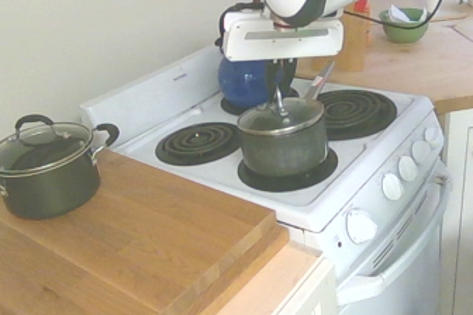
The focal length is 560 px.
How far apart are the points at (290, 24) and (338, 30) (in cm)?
19.1
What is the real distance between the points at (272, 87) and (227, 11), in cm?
16.4
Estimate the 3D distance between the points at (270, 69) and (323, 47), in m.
0.095
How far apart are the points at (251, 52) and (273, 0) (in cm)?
19.3
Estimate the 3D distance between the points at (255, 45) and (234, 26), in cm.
5.1
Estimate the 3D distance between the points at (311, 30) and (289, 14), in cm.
19.5
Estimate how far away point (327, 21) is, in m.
0.906
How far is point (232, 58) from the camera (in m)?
0.911
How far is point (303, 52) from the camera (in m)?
0.938
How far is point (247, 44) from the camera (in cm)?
90.2
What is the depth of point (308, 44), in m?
0.932
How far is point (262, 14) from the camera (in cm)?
88.5
